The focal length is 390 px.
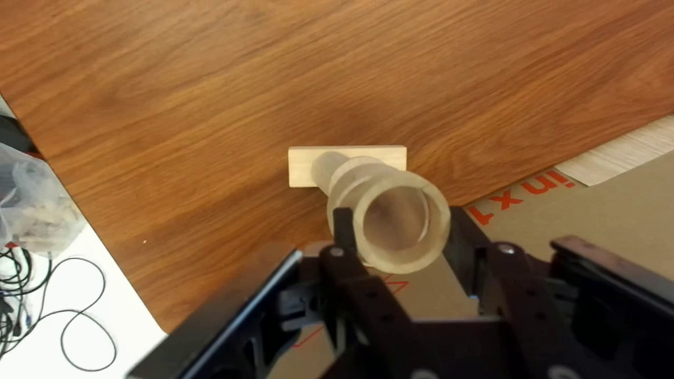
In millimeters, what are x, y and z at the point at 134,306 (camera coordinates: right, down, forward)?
(-608, 344, 1154)

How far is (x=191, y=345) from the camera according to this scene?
8.5 centimetres

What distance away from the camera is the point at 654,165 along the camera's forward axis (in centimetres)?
32.1

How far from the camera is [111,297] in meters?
1.141

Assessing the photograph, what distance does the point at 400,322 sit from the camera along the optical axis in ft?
0.280

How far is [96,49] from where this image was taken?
29.9 cm

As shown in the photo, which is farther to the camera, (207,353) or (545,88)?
(545,88)

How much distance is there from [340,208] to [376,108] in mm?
182

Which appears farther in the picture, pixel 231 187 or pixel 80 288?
pixel 80 288

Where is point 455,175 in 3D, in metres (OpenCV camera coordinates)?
(0.105, -0.014, 0.345)

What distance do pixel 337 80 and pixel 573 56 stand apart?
19.9 cm

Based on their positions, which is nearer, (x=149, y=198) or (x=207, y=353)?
(x=207, y=353)

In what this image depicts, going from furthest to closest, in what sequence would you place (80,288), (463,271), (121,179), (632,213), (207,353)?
(80,288)
(121,179)
(632,213)
(463,271)
(207,353)

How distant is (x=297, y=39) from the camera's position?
30.6cm

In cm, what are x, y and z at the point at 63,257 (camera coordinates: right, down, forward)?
(-77.7, 18.8, 109.6)

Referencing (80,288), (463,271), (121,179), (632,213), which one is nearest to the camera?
(463,271)

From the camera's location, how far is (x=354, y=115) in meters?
0.325

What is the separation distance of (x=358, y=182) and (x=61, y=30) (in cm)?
27.6

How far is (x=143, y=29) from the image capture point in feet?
0.977

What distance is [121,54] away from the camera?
301 millimetres

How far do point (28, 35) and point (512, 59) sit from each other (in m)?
0.382

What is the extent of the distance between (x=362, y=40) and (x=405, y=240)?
19.8 centimetres
